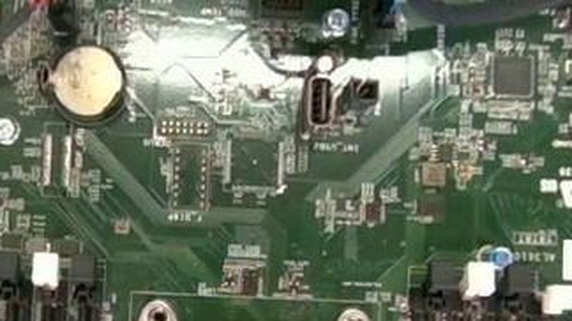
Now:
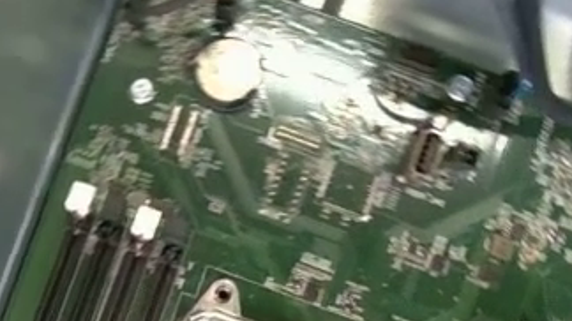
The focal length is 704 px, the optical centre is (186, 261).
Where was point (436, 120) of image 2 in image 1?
[321, 64]
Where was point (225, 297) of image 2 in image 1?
[160, 319]
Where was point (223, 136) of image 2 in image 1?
[105, 152]
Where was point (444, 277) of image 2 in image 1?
[383, 225]
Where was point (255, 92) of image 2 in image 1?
[124, 95]
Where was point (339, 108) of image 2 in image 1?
[217, 83]
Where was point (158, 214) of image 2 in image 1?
[55, 257]
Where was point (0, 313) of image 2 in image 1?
out of view
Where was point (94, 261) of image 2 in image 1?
out of view
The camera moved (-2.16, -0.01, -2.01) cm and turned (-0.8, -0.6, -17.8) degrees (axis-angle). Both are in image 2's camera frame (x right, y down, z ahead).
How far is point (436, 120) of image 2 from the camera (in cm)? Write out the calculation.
In image 1: (321, 64)
Lens distortion: small
Without the rotation = (321, 64) rotated by (0.8, 0.6, 17.8) degrees = (385, 105)
Parallax in x = 385 - 436 = -51 px
Pixels from centre = 385 - 186 = 199 px
Depth = (focal length * move right - pixels from centre * move ahead) / parallax = (704 * (-2.16) - 199 * (-2.01)) / (-51) = (-1520.64 - (-399.99)) / (-51) = -1120.65 / (-51) = 22.0 cm
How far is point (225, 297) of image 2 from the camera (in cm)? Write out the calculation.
In image 1: (160, 319)
Lens distortion: small
Without the rotation = (160, 319) rotated by (0.8, 0.6, 17.8) degrees = (152, 300)
Parallax in x = 152 - 225 = -73 px
Pixels from centre = 152 - 186 = -34 px
Depth = (focal length * move right - pixels from centre * move ahead) / parallax = (704 * (-2.16) - (-34) * (-2.01)) / (-73) = (-1520.64 - 68.34) / (-73) = -1588.98 / (-73) = 21.8 cm
